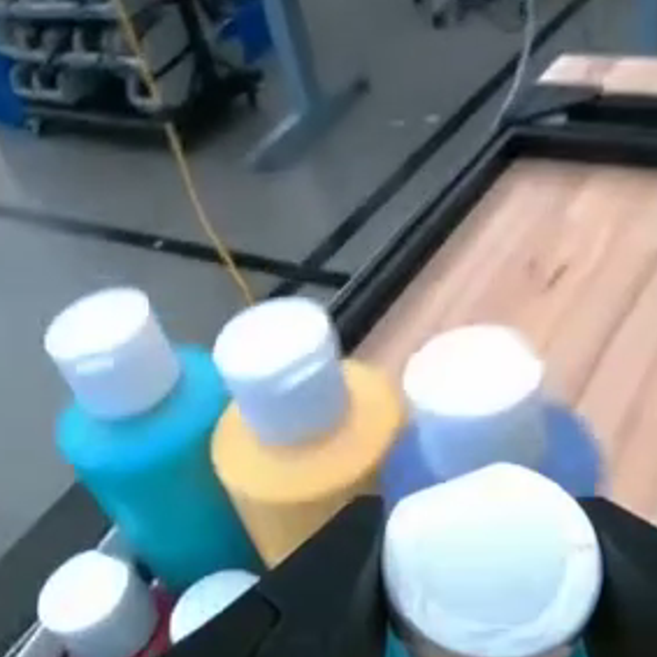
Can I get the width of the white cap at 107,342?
2.6 centimetres

